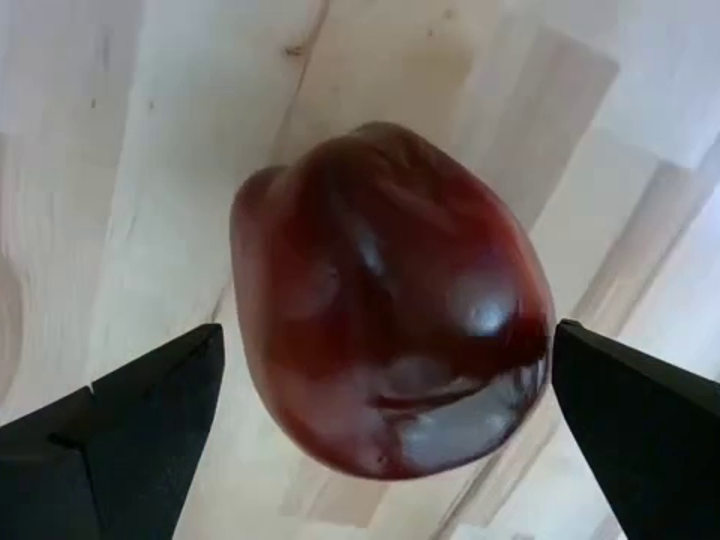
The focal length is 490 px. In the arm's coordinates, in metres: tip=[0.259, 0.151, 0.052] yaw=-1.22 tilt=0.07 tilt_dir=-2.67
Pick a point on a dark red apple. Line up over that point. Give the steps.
Dark red apple: at (384, 300)
Where the gripper would land: (398, 349)
Error right in the image ≈ -0.004 m
Error up in the image ≈ 0.018 m
Image right, in the arm's axes = (cos(yaw), sin(yaw)) = (cos(-1.22), sin(-1.22)) = (0.344, -0.939)
Image up, in the arm's axes = (-sin(yaw), cos(yaw)) = (0.939, 0.344)
Move = error right × image right + error up × image up = -0.004 × (0.344, -0.939) + 0.018 × (0.939, 0.344) = (0.016, 0.010) m
New position = tip + move = (0.259, 0.151) + (0.016, 0.010) = (0.275, 0.161) m
Length of the move = √(0.016² + 0.010²) = 0.019 m
Lined up before the move (within 0.02 m)? 0.019 < 0.02, so yes
